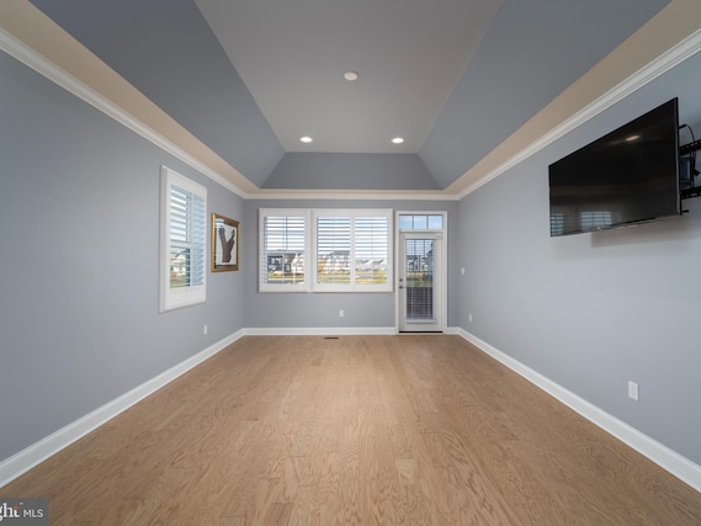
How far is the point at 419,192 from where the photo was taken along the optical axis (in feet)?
18.3

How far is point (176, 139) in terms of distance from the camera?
132 inches

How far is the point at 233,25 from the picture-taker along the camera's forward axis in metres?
2.37

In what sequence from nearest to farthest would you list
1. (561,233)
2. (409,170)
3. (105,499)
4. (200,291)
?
(105,499)
(561,233)
(200,291)
(409,170)

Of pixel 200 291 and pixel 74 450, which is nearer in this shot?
pixel 74 450

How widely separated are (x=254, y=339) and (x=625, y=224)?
16.8 feet

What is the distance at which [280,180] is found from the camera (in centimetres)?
523

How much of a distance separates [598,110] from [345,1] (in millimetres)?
2164

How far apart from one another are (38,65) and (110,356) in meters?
2.12

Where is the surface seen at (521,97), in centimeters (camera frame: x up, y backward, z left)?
(144, -268, -149)

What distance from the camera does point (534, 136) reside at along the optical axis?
3.17 metres

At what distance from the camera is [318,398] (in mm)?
3045

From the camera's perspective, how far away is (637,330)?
7.07ft

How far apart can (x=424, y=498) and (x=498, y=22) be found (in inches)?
126

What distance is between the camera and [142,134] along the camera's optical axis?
3021 mm

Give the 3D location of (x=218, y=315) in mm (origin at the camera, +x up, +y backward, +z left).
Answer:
(-795, -4711, 1970)

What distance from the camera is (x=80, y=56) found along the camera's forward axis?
2028mm

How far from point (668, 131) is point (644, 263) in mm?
867

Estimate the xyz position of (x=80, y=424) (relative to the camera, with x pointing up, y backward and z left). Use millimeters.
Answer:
(-1195, -2349, 1994)

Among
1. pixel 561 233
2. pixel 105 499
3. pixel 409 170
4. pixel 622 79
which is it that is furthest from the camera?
pixel 409 170

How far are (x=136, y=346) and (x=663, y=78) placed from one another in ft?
15.1

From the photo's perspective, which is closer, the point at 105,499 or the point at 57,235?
the point at 105,499

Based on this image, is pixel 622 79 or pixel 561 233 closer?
pixel 622 79
